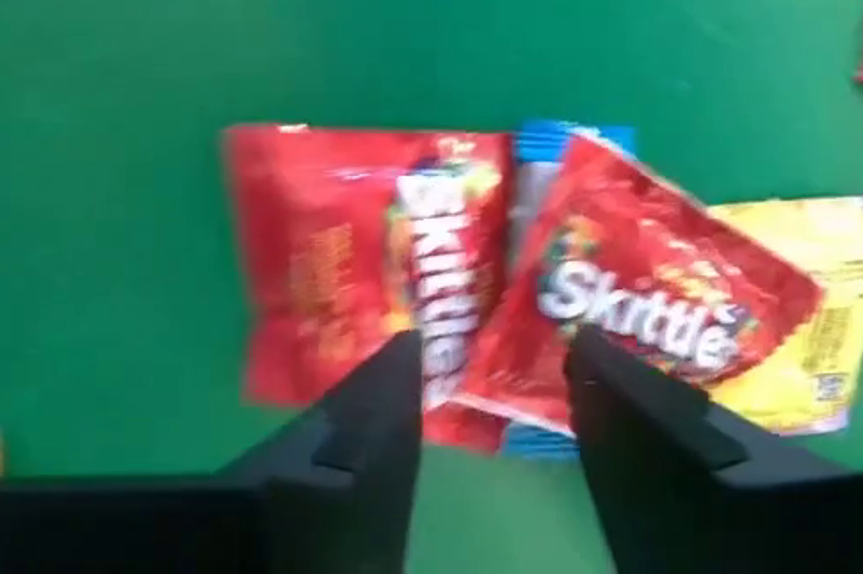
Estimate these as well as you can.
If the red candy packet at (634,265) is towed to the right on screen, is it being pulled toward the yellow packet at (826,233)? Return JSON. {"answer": "yes"}
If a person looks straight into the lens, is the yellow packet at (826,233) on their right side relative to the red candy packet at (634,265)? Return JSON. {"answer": "no"}
